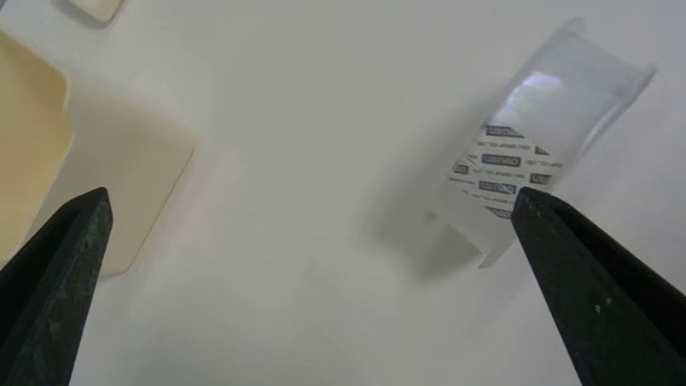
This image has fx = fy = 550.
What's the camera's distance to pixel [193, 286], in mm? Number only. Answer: 353
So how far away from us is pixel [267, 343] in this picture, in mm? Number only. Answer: 334
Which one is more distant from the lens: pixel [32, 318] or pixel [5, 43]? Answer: pixel [5, 43]
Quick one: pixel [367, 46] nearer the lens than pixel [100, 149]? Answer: nope
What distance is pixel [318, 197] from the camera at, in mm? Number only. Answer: 336
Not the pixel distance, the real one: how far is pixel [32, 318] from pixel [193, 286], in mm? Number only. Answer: 284
